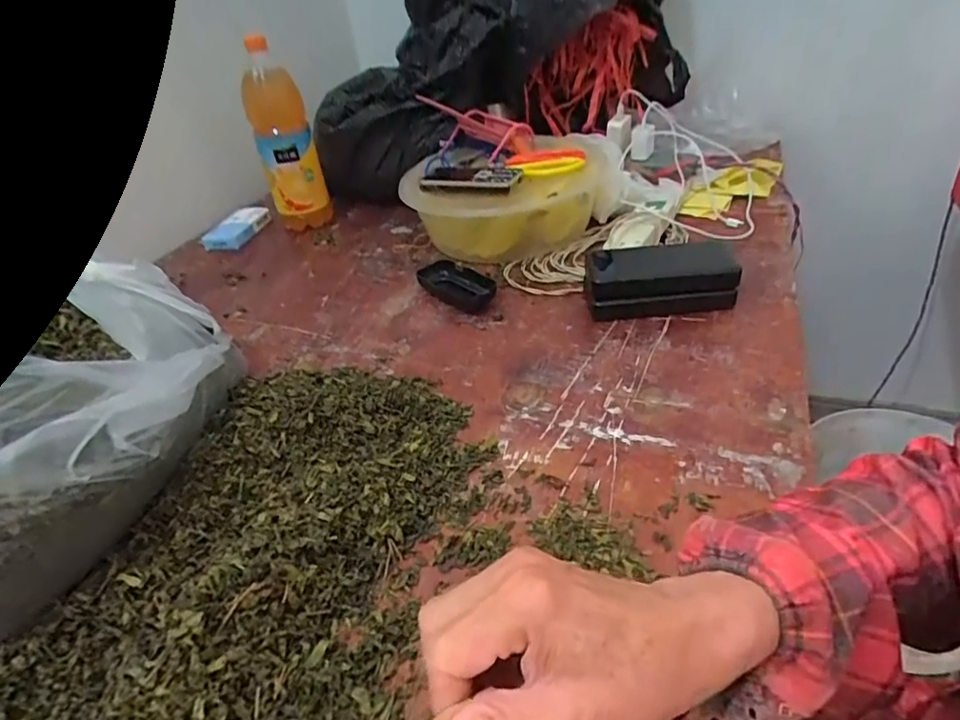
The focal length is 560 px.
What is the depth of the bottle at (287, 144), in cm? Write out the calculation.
Edges: (251, 33), (313, 228)
True span ≈ 32.0 cm
Apparent span = √((313 - 251)² + (228 - 33)²) = 205 px
Distance from the camera = focal length · true span / apparent span = 560 · 32.0 / 205 = 87.4 cm
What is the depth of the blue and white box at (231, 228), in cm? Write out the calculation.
Edges: (207, 250), (265, 207)
True span ≈ 12.2 cm
Apparent span = √((265 - 207)² + (250 - 207)²) = 72 px
Distance from the camera = focal length · true span / apparent span = 560 · 12.2 / 72 = 94.9 cm
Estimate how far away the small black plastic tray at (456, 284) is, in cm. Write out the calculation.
Edges: (419, 269), (489, 304)
True span ≈ 9.8 cm
Apparent span = √((489 - 419)² + (304 - 269)²) = 78 px
Distance from the camera = focal length · true span / apparent span = 560 · 9.8 / 78 = 70.4 cm
